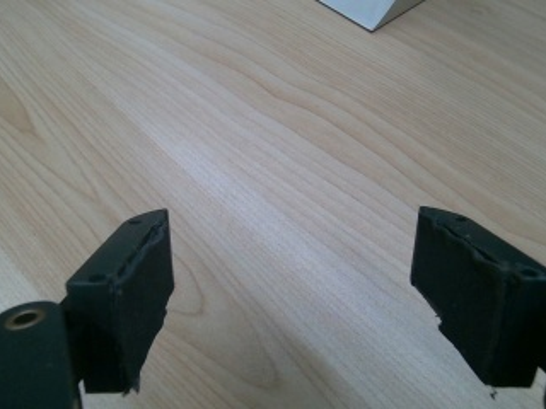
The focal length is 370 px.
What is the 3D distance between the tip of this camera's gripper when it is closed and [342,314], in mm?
51

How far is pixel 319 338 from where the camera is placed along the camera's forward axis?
0.14m

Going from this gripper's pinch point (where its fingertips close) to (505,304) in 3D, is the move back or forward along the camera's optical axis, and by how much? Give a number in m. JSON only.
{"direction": "back", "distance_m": 0.047}

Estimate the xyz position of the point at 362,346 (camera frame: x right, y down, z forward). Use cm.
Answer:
(3.3, 5.2, 13.7)

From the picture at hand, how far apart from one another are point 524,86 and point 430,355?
0.19m

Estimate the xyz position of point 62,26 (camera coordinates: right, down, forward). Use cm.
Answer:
(-12.4, -10.5, 21.3)

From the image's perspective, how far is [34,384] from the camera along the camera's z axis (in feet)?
0.15

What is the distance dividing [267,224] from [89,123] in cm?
10.0

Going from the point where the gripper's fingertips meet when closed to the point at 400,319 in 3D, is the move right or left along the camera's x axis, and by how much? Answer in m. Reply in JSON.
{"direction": "right", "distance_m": 0.044}

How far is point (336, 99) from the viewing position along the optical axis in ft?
0.68

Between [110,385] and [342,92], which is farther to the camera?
[342,92]

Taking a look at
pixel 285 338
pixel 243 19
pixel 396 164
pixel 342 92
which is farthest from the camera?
pixel 243 19

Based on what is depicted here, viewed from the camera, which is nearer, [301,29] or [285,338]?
[285,338]

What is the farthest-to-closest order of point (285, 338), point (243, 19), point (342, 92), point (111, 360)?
point (243, 19)
point (342, 92)
point (285, 338)
point (111, 360)

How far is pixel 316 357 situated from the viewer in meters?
0.13

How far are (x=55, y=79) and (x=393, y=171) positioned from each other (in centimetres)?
18.0

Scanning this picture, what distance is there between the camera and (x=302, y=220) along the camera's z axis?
6.41 inches

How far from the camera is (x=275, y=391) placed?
0.12 metres

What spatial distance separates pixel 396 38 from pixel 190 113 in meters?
0.15

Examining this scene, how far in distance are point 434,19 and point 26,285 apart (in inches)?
11.68

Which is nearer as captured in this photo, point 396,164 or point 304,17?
point 396,164

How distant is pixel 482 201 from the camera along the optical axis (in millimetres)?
182

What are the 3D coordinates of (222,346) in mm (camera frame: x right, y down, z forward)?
(-18, 50, 130)

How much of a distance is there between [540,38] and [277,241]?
0.26 m

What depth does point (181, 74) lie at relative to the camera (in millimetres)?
203

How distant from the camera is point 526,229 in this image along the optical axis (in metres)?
0.18

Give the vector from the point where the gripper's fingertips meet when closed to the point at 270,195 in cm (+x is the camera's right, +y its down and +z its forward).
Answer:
(-0.7, -1.1, 5.5)
